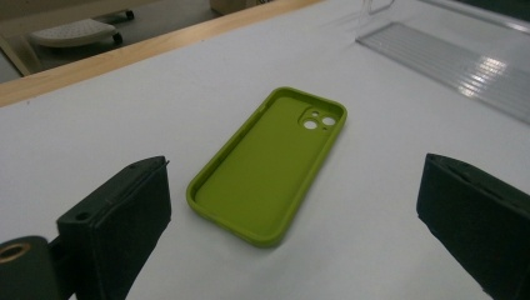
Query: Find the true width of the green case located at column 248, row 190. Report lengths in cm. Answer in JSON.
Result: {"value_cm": 7.6}
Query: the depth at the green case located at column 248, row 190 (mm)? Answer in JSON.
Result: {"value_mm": 205}
